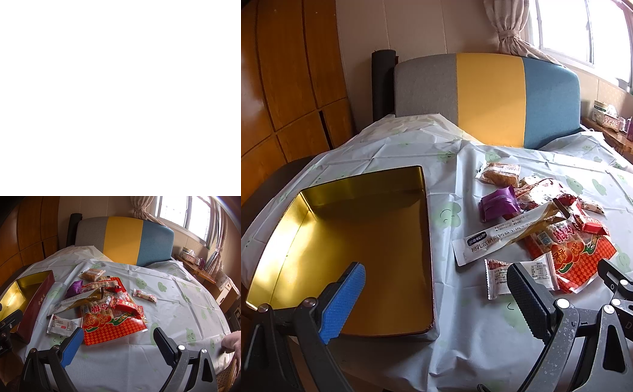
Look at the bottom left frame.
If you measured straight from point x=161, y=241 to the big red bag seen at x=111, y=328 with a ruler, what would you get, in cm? 101.3 cm
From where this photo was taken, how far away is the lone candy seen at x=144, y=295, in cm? 28.7 cm
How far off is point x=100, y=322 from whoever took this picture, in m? 0.188 m
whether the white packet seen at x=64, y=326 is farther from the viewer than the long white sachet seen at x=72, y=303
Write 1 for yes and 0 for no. 0
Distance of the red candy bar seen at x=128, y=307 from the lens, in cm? 20.5 cm
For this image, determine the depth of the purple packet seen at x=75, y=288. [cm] 23.9 cm
